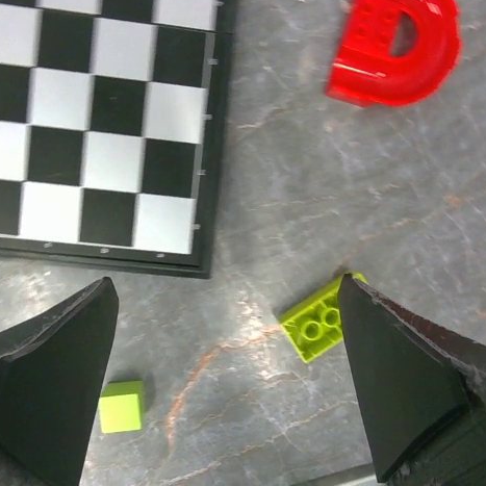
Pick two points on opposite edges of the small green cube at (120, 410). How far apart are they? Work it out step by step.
True size ~ 3.0 cm
Opposite edges: (120, 382), (120, 431)
Size in pixels = 431 - 382 = 49 px
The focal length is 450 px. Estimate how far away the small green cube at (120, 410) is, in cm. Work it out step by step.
Depth = focal length * true size / size in pixels = 450 * 3.0 / 49 = 27.6 cm
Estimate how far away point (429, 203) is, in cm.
32.5
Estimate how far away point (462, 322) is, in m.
0.33
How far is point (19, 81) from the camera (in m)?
0.28
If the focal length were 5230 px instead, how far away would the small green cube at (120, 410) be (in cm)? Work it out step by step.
Depth = focal length * true size / size in pixels = 5230 * 3.0 / 49 = 320.2 cm
